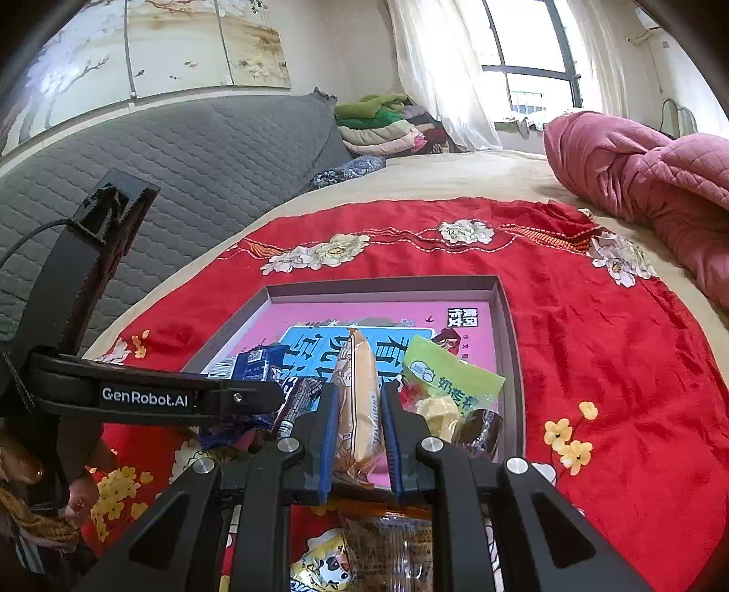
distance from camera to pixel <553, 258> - 30.9 cm
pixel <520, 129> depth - 186.4 cm
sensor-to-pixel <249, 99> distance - 90.3 cm
